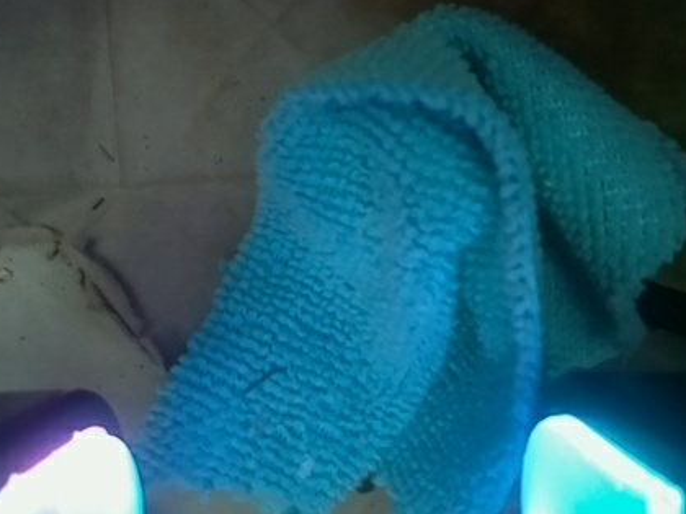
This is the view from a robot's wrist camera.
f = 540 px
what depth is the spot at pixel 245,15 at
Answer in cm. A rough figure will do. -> It's 9 centimetres away.
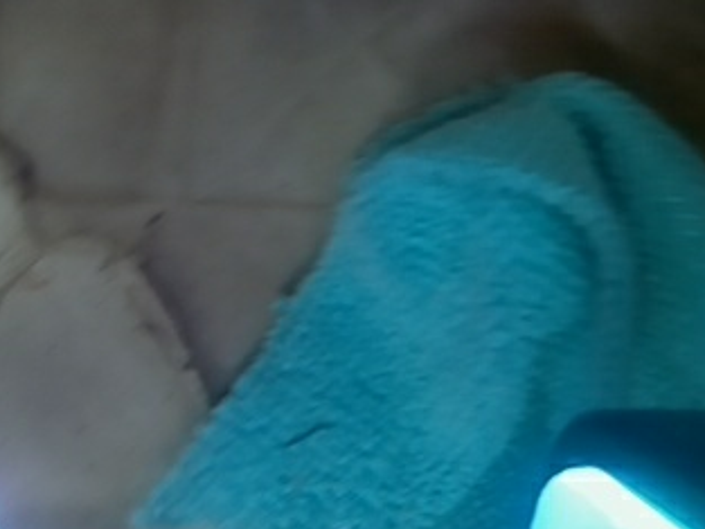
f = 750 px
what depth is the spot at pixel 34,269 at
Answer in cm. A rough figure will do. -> It's 11 centimetres away.
